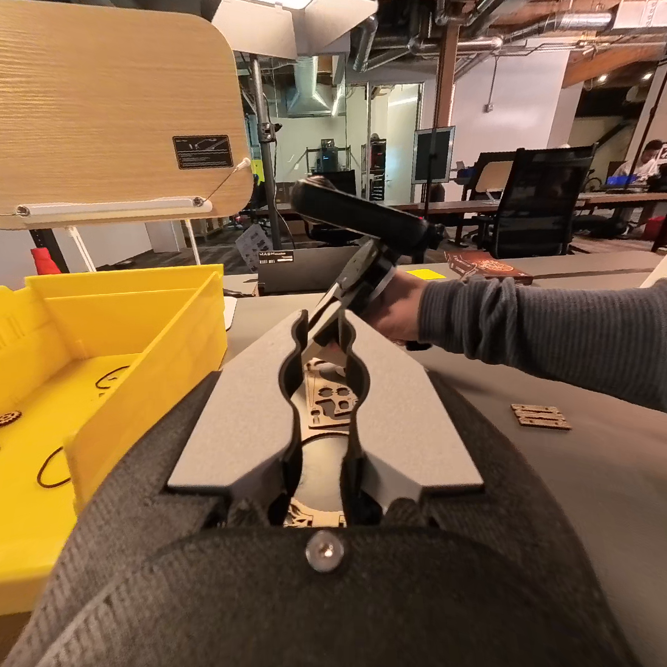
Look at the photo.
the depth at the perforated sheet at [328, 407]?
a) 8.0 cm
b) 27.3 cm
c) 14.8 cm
b)
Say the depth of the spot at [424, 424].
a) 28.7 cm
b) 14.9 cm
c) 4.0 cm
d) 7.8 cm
d)
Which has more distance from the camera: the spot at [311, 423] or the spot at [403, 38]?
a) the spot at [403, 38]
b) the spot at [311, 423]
a)
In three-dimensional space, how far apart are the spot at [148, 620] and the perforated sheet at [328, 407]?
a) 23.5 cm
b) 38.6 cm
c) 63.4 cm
a)
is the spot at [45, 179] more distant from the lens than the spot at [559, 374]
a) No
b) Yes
b)
